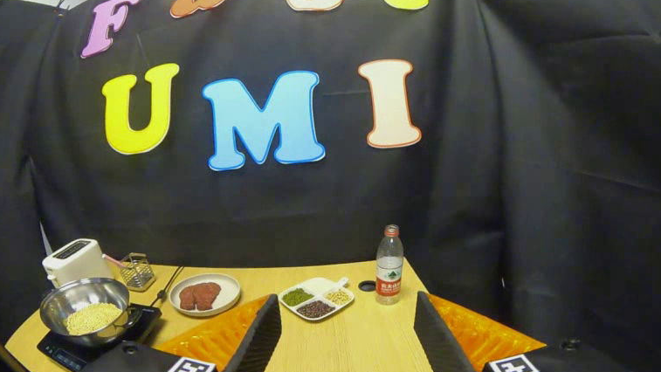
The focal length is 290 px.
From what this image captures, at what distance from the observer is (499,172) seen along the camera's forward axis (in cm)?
75.1

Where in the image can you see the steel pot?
(85, 306)

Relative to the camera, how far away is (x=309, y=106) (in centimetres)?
77.9

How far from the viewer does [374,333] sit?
50.0 cm

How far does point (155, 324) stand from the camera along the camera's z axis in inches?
19.72

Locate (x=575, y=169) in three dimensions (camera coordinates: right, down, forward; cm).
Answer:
(60.1, -4.3, 49.3)

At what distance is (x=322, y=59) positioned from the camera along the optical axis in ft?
2.483

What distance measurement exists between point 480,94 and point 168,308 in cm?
114.1

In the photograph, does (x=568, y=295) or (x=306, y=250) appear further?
(x=306, y=250)

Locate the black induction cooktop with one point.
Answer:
(70,354)

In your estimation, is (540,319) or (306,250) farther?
(306,250)

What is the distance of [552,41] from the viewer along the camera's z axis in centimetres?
48.2

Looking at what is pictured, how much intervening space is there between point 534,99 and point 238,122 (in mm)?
851

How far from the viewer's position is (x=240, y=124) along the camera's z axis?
76.8 cm

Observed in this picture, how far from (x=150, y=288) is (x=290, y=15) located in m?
1.030

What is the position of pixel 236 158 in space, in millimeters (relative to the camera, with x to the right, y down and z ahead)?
(-277, -90, 786)

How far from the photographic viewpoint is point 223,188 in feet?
2.619

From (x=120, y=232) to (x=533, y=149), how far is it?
4.442 ft

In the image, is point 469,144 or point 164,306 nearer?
point 164,306
